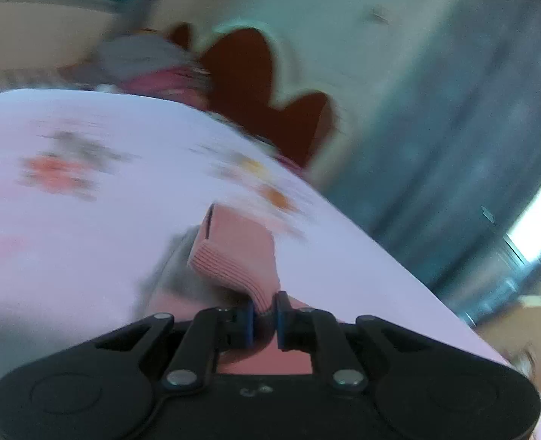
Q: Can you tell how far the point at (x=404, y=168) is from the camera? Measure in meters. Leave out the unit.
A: 1.14
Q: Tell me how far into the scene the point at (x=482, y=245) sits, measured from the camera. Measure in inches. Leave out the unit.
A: 40
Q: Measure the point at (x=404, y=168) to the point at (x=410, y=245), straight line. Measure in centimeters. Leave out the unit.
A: 36
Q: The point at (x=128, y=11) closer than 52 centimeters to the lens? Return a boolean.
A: false
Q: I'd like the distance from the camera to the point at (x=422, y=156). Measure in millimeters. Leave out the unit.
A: 1089
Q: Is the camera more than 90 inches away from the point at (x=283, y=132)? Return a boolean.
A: false
